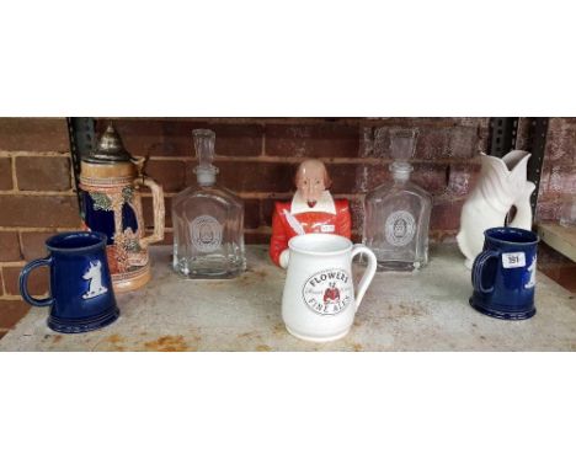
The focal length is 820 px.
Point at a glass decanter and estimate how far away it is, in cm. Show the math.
Location: (207, 222)
Edge pixels: (203, 129), (211, 278)
Apparent span = √((211 - 203)² + (278 - 129)²) = 149 px
Real span ≈ 23.4 cm
Distance = focal length · real span / apparent span = 820 · 23.4 / 149 = 128.8 cm
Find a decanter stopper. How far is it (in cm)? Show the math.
Location: (204, 156)
Edge pixels: (203, 129), (207, 185)
Apparent span = √((207 - 203)² + (185 - 129)²) = 56 px
Real span ≈ 8.5 cm
Distance = focal length · real span / apparent span = 820 · 8.5 / 56 = 124.5 cm
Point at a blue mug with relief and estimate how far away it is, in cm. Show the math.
Location: (75, 283)
Edge pixels: (69, 231), (81, 332)
Apparent span = √((81 - 69)² + (332 - 231)²) = 102 px
Real span ≈ 13.5 cm
Distance = focal length · real span / apparent span = 820 · 13.5 / 102 = 108.5 cm
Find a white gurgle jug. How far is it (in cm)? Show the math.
Location: (495, 201)
Edge pixels: (465, 265), (524, 151)
Apparent span = √((524 - 465)² + (265 - 151)²) = 128 px
Real span ≈ 19.8 cm
Distance = focal length · real span / apparent span = 820 · 19.8 / 128 = 126.8 cm
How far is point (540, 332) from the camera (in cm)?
110.4
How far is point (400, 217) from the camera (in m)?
1.310
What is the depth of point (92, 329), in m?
1.097
